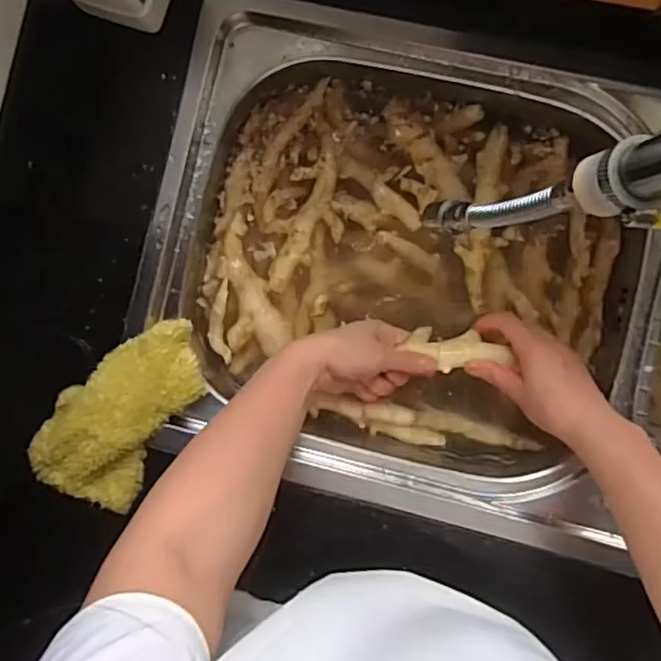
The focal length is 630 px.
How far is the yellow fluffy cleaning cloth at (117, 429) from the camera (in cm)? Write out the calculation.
Edge pixels: (181, 319), (67, 495)
Real size: about 18.1 cm
Size in pixels = sqrt((181 - 67)^2 + (495 - 319)^2) = 210 px
Distance = focal length * real size / size in pixels = 630 * 18.1 / 210 = 54.3 cm
